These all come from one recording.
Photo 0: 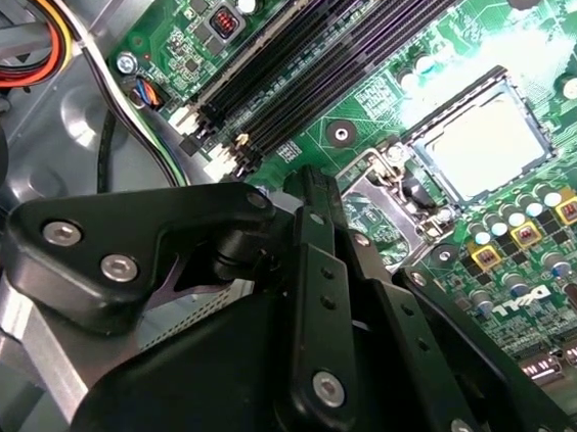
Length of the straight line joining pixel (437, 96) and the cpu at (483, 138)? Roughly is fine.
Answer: 23 mm
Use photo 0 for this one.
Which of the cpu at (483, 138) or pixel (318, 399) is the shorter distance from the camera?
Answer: Pixel (318, 399)
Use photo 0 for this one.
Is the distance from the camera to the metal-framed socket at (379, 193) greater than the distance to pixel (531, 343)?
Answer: No
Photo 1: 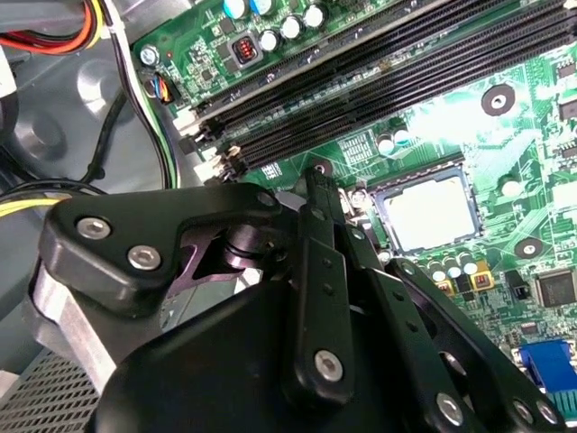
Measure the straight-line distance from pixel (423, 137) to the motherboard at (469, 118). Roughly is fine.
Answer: 18 mm
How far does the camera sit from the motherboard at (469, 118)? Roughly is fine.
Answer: 141 mm
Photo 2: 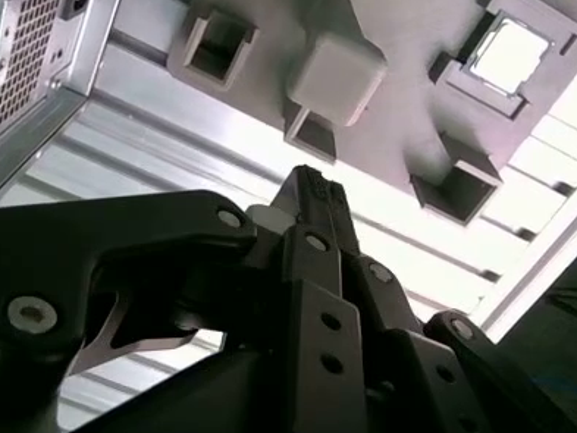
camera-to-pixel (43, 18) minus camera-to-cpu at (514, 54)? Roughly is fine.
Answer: -67 mm
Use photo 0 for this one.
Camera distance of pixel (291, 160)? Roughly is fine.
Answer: 168 mm
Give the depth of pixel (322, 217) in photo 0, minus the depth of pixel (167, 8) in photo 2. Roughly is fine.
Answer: -217 mm
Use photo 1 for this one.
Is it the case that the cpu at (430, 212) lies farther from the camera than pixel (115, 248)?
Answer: Yes
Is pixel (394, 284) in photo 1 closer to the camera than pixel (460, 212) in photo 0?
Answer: Yes
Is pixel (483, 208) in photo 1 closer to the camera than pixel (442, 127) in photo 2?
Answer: Yes
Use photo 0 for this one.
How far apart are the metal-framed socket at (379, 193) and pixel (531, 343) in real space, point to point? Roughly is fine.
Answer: 125 mm
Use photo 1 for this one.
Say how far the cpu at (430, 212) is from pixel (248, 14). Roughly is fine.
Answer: 111 mm
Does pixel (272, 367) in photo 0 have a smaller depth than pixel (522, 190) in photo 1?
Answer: Yes
